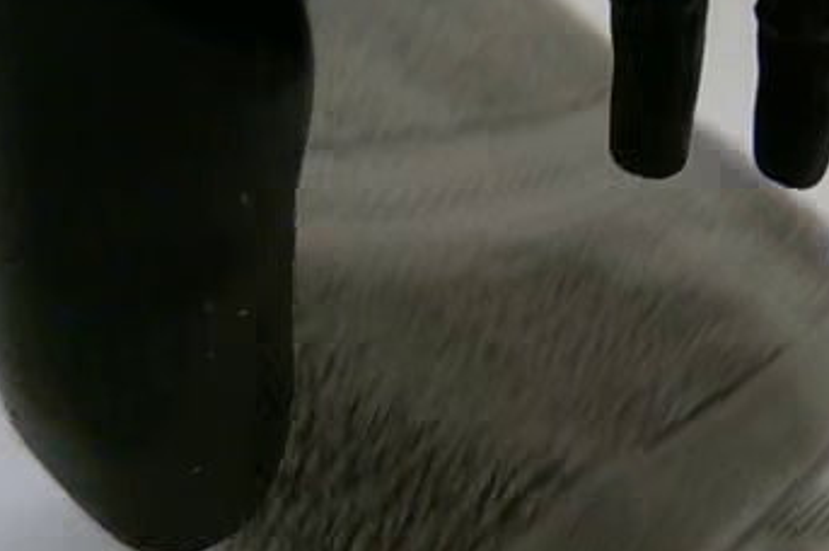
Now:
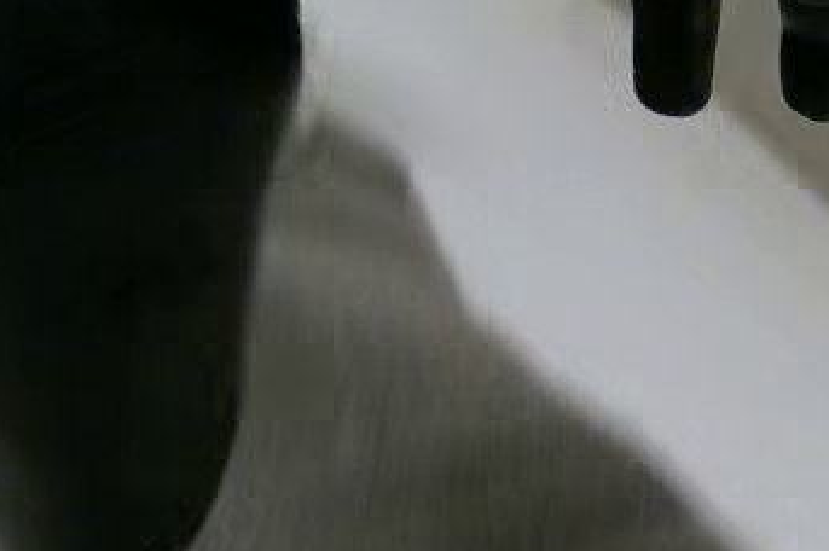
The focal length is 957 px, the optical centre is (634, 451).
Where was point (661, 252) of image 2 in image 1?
out of view
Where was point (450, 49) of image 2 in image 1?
out of view
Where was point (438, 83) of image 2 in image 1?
out of view
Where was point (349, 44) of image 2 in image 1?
out of view
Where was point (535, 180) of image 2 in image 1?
out of view
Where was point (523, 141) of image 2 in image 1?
out of view
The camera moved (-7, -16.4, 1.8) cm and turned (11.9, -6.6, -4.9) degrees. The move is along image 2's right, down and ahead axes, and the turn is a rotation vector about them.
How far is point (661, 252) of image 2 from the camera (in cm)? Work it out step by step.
Same point in image 1: out of view, so can't triangulate
Depth ≈ 52.6 cm
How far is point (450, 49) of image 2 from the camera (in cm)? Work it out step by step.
Same point in image 1: out of view, so can't triangulate
Depth ≈ 59.1 cm
